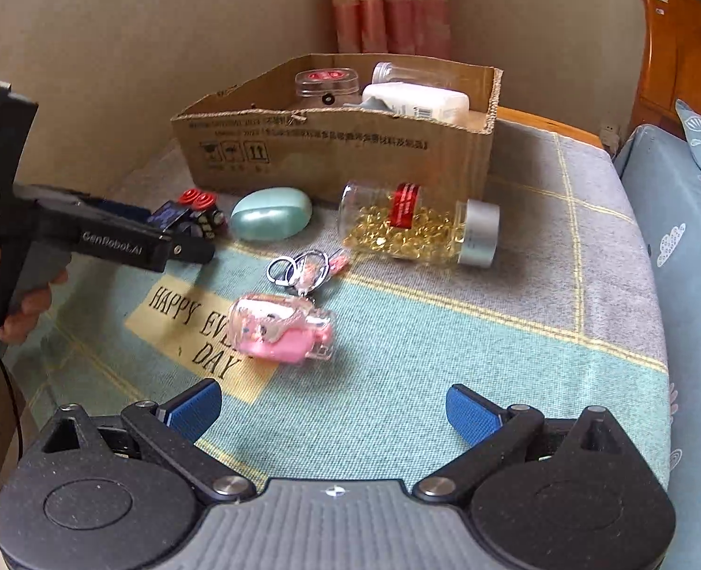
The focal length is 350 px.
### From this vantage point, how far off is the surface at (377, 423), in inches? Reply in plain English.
Measured from the camera, the surface at (377, 423) is 6.0 in away.

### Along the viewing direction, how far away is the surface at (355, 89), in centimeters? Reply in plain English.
The camera is separated from the surface at (355, 89) by 35.8 cm.

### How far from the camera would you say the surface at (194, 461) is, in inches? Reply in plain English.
The surface at (194, 461) has a depth from the camera of 2.4 in.

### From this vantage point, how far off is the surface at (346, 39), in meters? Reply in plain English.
In camera coordinates, the surface at (346, 39) has a depth of 0.647 m.

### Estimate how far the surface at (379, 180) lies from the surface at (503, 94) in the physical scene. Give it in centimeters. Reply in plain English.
The segment joining the surface at (503, 94) and the surface at (379, 180) has a length of 128.6 cm.

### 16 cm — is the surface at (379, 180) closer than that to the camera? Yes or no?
No.

